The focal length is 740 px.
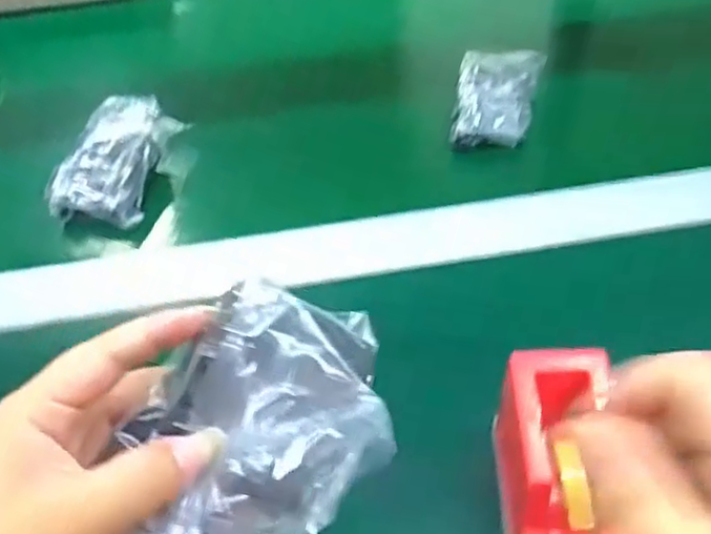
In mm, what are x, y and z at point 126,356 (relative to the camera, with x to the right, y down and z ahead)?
(-79, 31, 258)

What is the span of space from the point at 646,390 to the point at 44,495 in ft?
0.614

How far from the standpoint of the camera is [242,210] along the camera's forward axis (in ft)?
2.140

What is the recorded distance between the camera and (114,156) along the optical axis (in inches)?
22.32

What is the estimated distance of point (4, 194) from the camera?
797 millimetres

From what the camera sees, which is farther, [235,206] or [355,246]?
[235,206]

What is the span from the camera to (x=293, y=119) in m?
0.646

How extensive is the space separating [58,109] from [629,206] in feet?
1.880

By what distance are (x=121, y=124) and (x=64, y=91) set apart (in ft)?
0.741

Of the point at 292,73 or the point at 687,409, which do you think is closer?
the point at 687,409

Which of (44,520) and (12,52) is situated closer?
(44,520)

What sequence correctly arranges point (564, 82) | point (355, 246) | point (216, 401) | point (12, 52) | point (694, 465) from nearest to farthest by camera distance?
point (694, 465) < point (216, 401) < point (355, 246) < point (12, 52) < point (564, 82)

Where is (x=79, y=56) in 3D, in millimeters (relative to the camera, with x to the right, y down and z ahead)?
(-288, -220, 780)

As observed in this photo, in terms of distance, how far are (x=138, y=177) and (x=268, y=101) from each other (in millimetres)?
140

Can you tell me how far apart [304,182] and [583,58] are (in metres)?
0.402

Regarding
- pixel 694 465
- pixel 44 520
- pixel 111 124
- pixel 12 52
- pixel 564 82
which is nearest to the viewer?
pixel 694 465

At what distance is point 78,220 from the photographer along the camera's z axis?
0.562 m

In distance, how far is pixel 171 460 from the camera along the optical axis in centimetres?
25.2

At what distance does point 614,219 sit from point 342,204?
23.1 cm

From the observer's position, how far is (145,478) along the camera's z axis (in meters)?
0.248

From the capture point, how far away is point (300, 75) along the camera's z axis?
64.0 centimetres

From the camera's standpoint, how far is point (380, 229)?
0.524 meters

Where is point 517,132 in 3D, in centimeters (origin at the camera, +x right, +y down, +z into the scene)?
(12.5, -10.4, 56.5)
